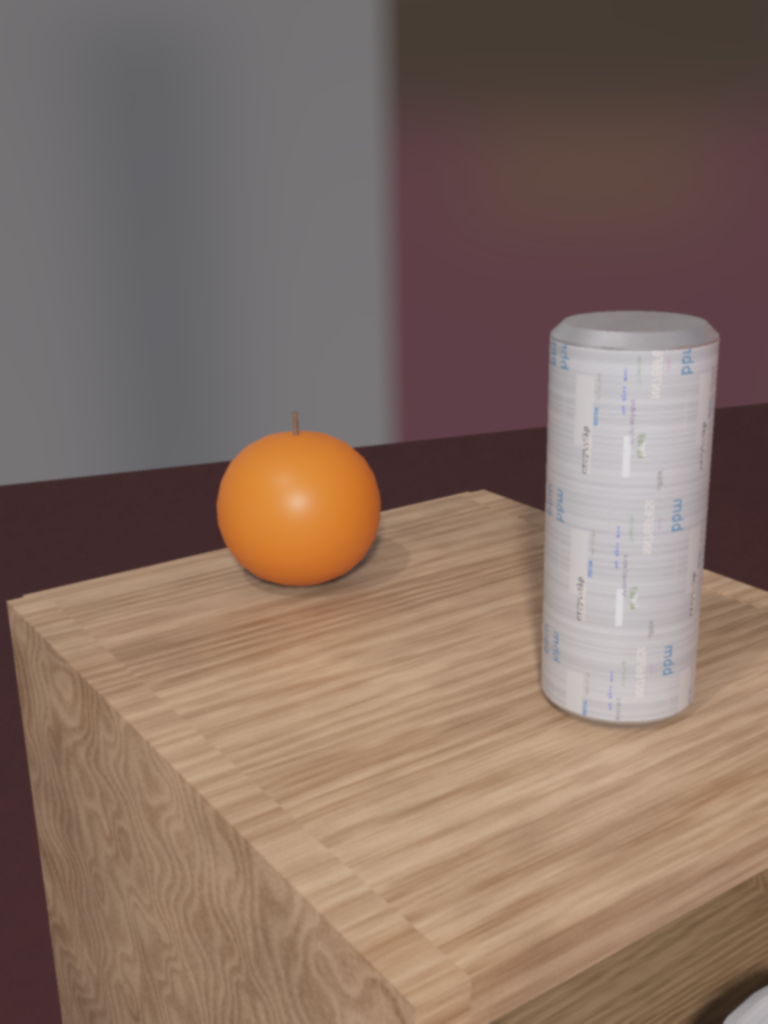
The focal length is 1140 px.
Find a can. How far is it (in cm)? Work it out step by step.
Position in the image: (626, 513)
Edge pixels: (624, 727), (635, 311)
Apparent size = √((635 - 624)² + (727 - 311)²) = 416 px
Actual size ≈ 13.9 cm
Depth = focal length × actual size / apparent size = 1140 × 13.9 / 416 = 38.1 cm
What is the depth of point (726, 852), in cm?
32.3
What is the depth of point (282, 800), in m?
0.35
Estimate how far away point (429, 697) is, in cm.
41.0
